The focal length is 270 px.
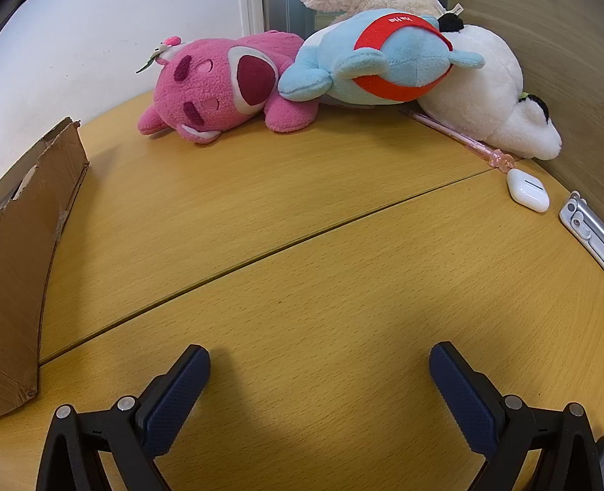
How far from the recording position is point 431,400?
95 mm

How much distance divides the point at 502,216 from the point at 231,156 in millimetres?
233

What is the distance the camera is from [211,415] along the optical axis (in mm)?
96

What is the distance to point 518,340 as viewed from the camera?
107mm

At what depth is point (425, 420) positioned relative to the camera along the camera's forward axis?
8.9 centimetres

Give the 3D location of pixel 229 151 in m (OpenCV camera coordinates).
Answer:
(-0.067, -0.087, 0.227)

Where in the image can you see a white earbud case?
[527, 190]

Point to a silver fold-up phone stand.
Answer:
(594, 237)

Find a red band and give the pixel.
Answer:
(370, 39)

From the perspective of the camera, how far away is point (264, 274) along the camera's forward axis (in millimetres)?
143

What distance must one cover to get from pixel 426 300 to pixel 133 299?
0.169m

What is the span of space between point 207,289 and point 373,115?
25.4 cm

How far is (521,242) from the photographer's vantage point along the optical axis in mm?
150

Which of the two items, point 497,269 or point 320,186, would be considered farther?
point 320,186

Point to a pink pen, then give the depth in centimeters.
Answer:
[460, 135], 22.8 centimeters

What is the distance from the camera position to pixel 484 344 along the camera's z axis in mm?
109

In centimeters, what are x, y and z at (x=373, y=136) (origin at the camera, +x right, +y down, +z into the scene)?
(6.8, -10.7, 23.5)

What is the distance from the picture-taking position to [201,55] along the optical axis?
0.613 feet

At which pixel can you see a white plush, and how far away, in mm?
(490, 98), 186 mm

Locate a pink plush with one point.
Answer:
[218, 85]

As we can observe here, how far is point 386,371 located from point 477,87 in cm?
26.5

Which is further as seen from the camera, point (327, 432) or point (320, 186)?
point (320, 186)

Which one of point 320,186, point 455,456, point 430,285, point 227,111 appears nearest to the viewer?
point 455,456
